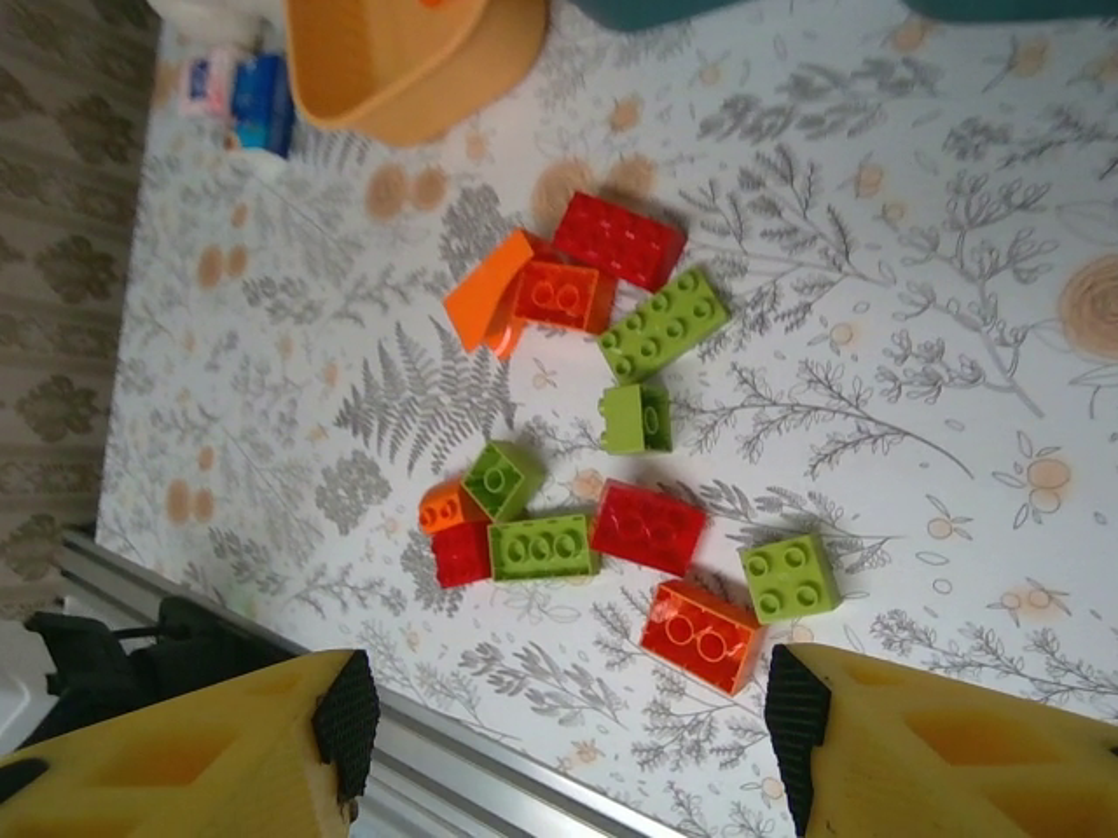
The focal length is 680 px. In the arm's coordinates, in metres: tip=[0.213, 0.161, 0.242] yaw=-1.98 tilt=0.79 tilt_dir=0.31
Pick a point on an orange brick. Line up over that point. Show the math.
Orange brick: at (703, 638)
Spot straight below the gripper: (874, 558)
Gap right in the image ≈ -0.069 m
Gap up in the image ≈ -0.034 m
Image right, in the arm's axes = (cos(yaw), sin(yaw)) = (cos(-1.98), sin(-1.98)) = (-0.398, -0.917)
Image up, in the arm's axes = (-sin(yaw), cos(yaw)) = (0.917, -0.398)
Move = gap right × image right + gap up × image up = -0.069 × (-0.398, -0.917) + (-0.034) × (0.917, -0.398) = (-0.004, 0.077) m
Target = tip + move = (0.213, 0.161) + (-0.004, 0.077) = (0.209, 0.238) m
Distance to move = √((-0.004)² + 0.077²) = 0.077 m
Lined up already (within 0.02 m)? 0.077 ≥ 0.02, so no
